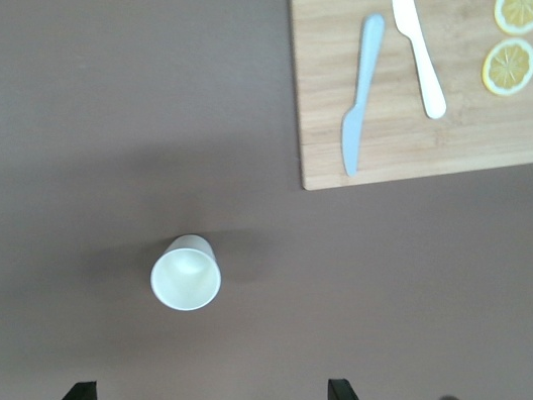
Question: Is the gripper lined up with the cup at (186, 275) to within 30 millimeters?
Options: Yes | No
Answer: No

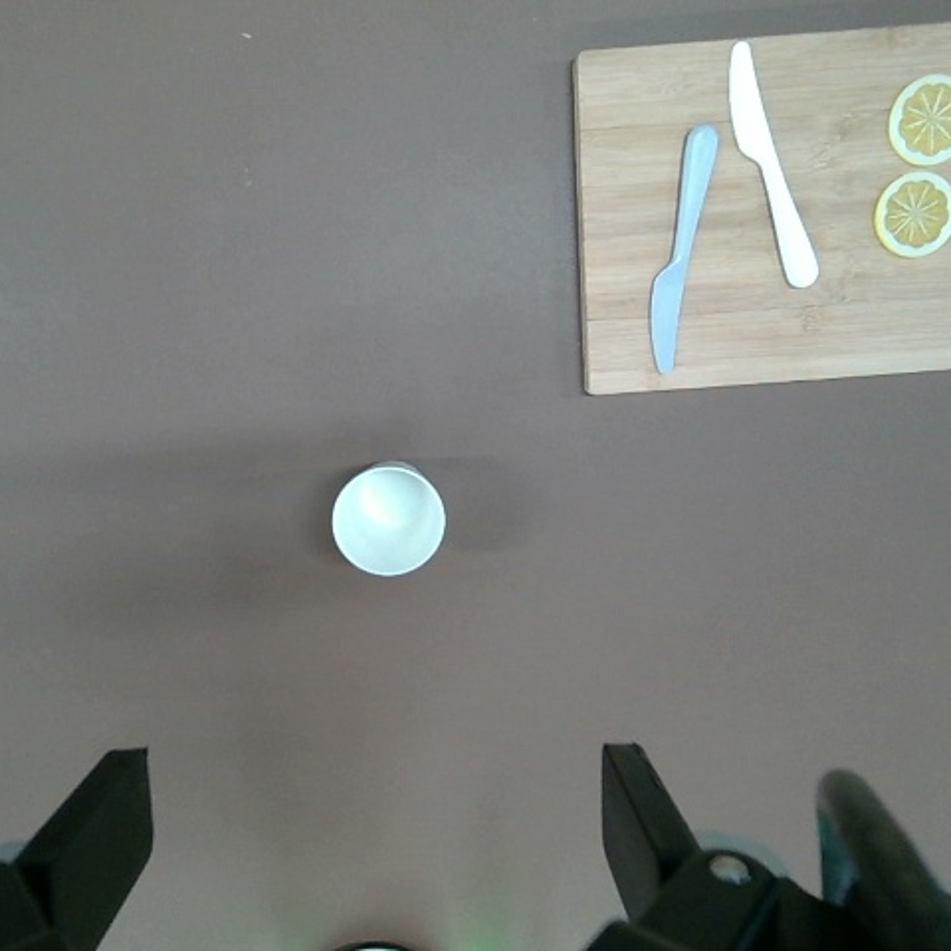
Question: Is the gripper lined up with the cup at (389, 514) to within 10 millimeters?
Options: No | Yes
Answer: No

